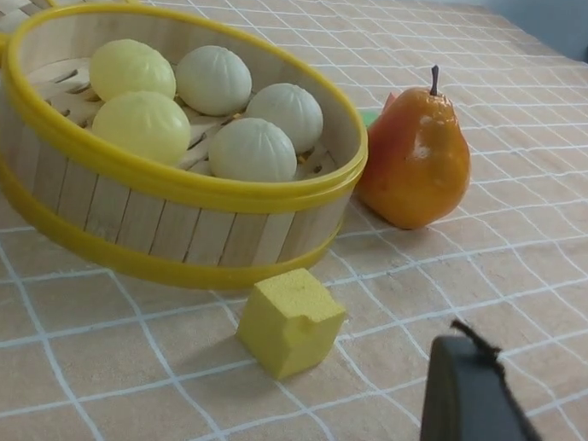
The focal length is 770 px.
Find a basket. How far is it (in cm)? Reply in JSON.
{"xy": [189, 229], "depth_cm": 38.6}
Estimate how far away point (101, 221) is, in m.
0.387
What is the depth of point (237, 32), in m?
0.550
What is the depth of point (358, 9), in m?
0.943
